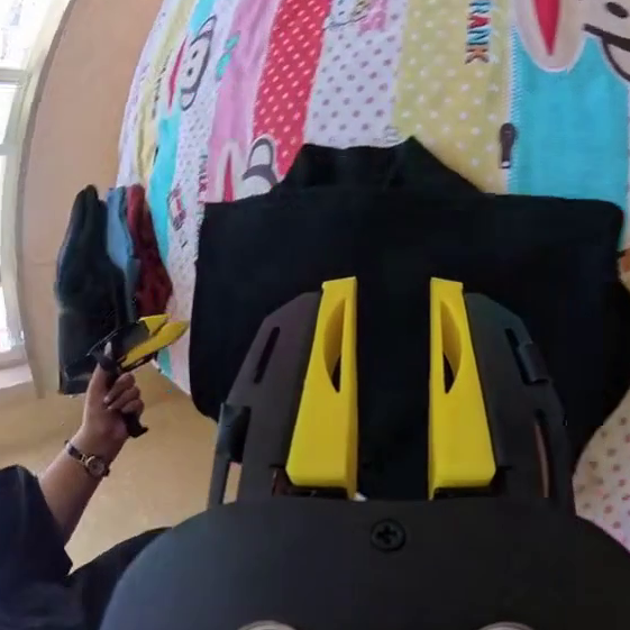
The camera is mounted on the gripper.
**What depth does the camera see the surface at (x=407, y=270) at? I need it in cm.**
25.7 cm

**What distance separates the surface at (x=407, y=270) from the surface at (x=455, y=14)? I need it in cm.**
28.3 cm

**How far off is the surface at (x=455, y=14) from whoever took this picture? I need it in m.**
0.207 m

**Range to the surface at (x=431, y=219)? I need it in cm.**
24.7 cm

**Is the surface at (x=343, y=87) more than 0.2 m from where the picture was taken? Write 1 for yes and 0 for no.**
1

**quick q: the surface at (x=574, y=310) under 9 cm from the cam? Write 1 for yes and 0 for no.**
0

